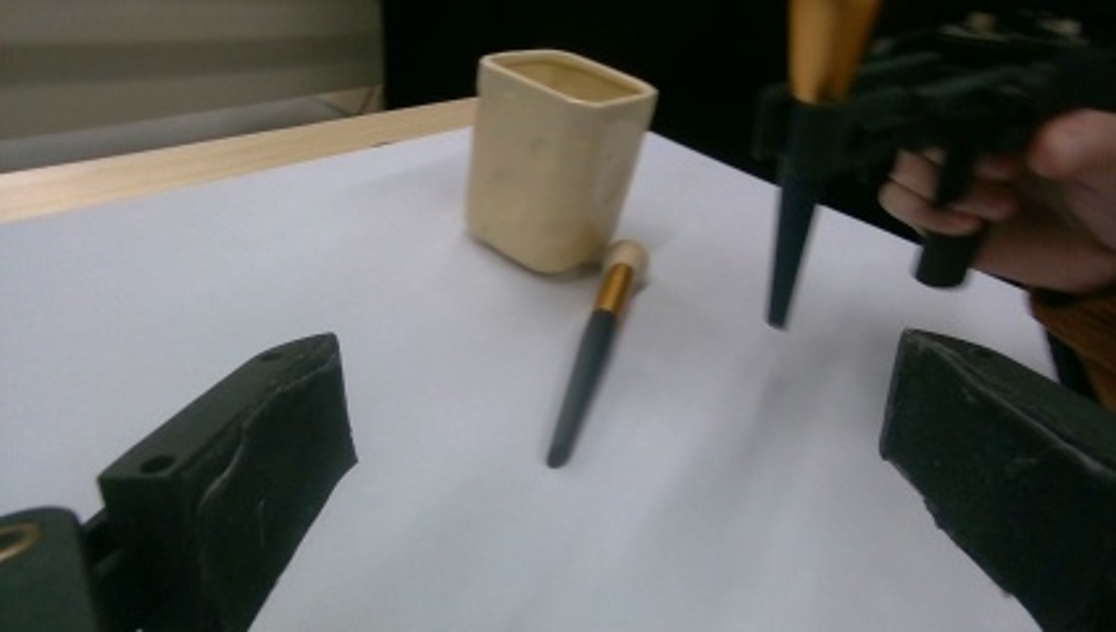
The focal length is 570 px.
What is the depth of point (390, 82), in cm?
136.0
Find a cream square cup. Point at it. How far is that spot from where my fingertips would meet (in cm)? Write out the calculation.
Where the fingertips would meet: pixel (607, 354), depth ≈ 11.4 cm
Cream square cup: pixel (564, 111), depth ≈ 28.6 cm
Ahead = object depth − fingertip depth = 28.6 − 11.4 = 17.2 cm
Right of the fingertips ≈ -0.7 cm
Down from the fingertips ≈ -11.0 cm
Straight-line distance = √(ahead² + right² + down²) = √(17.2² + (-0.7)² + (-11.0)²) = 20.4 cm
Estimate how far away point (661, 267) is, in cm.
39.0
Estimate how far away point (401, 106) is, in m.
1.377
